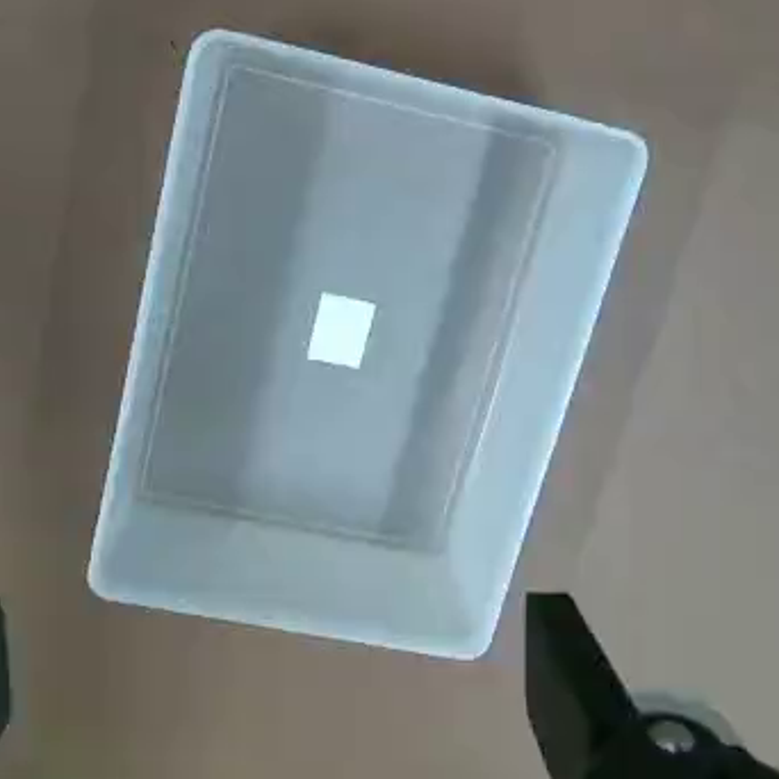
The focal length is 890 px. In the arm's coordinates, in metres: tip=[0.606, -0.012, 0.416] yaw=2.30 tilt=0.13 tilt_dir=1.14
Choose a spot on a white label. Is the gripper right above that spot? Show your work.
White label: at (342, 322)
Where the gripper would land: (275, 225)
Error right in the picture ≈ 0.042 m
Error up in the picture ≈ -0.064 m
Picture right, in the arm's axes = (cos(yaw), sin(yaw)) = (cos(2.30), sin(2.30)) = (-0.666, 0.746)
Picture up, in the arm's axes = (-sin(yaw), cos(yaw)) = (-0.746, -0.666)
Move = error right × picture right + error up × picture up = 0.042 × (-0.666, 0.746) + (-0.064) × (-0.746, -0.666) = (0.020, 0.074) m
New position = tip + move = (0.606, -0.012) + (0.020, 0.074) = (0.626, 0.062) m
Distance to move = √(0.020² + 0.074²) = 0.077 m
Lined up (within 0.02 m)? 0.077 ≥ 0.02, so no
